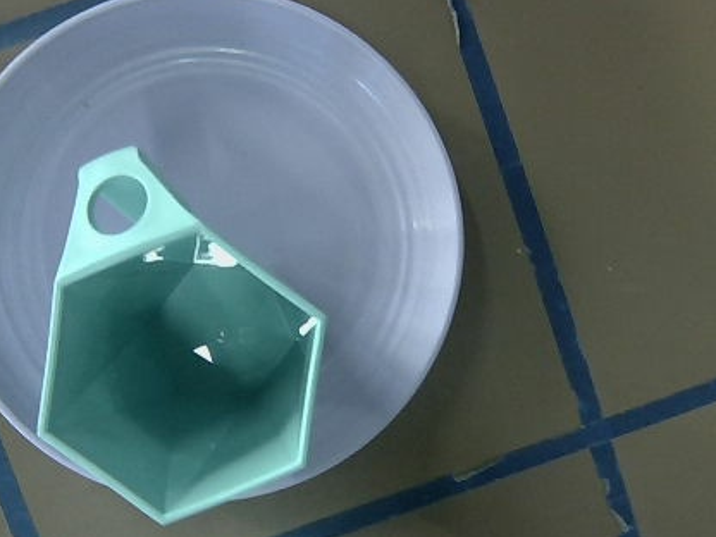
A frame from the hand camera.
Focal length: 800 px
pixel of the plate	(345, 164)
distance between pixel (438, 367) and pixel (81, 155) (inches)	6.7
the cup at (181, 382) depth value (inches)	12.8
